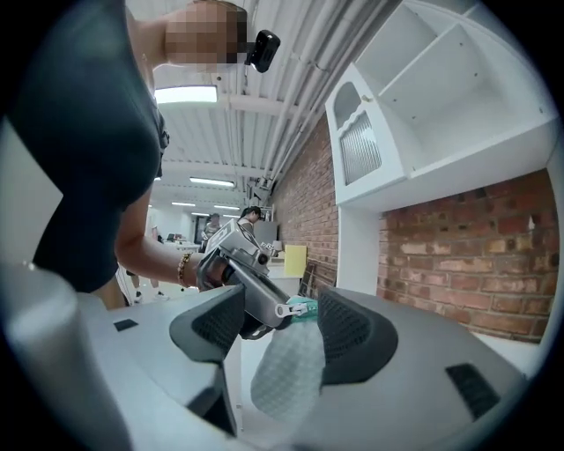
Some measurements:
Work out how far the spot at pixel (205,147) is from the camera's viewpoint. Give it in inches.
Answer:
92.4 inches.
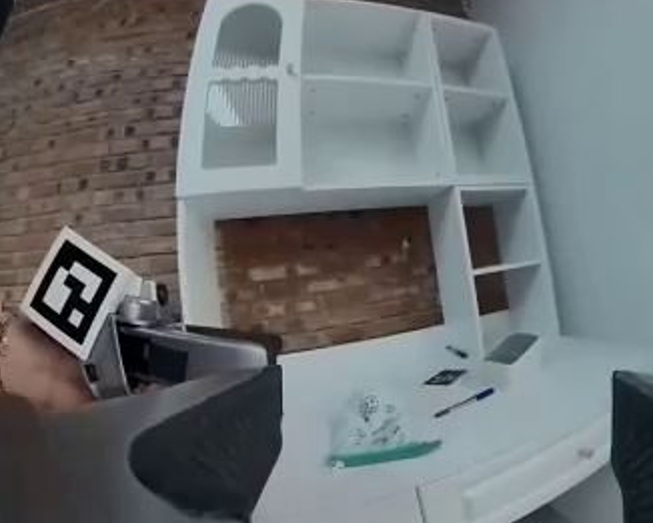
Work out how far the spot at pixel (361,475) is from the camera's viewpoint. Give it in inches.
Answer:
16.0 inches.
